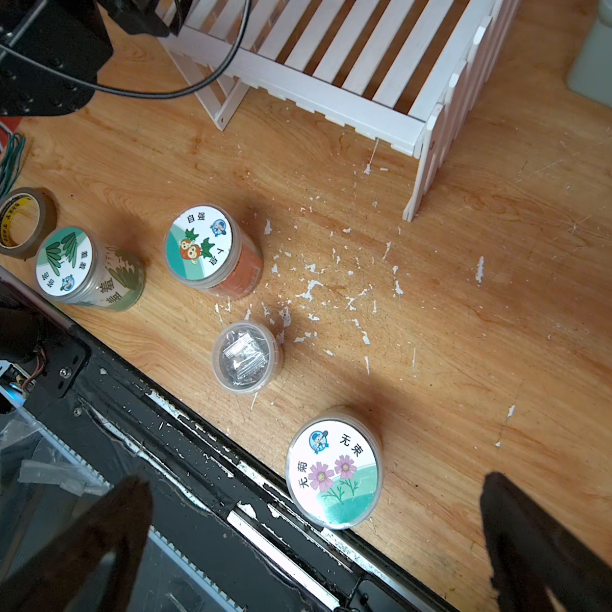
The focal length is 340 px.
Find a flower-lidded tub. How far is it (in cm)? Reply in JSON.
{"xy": [334, 466], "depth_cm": 28.9}
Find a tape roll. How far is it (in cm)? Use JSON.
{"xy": [25, 196], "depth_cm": 51.3}
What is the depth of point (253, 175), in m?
0.459
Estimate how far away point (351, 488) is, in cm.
28.4
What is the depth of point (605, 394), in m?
0.335
